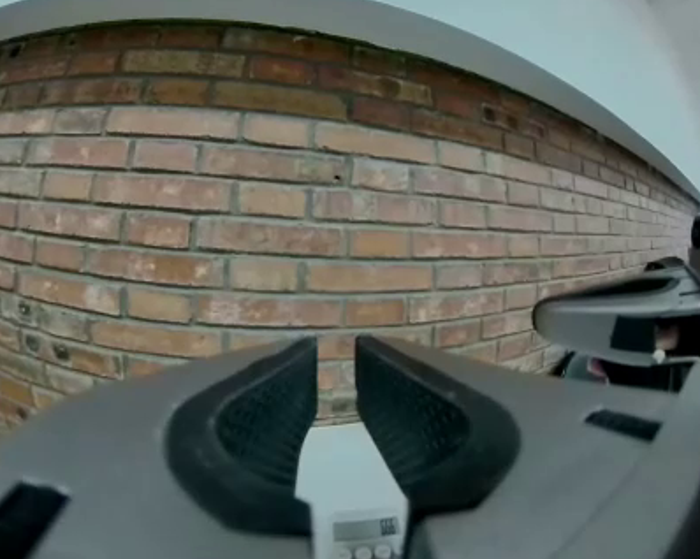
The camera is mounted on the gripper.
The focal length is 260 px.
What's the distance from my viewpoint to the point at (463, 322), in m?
0.519
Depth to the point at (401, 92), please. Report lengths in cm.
40.3
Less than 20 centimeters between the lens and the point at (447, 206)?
nope
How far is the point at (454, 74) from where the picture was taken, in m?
0.426
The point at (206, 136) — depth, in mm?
331
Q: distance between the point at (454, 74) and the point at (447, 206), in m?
0.288
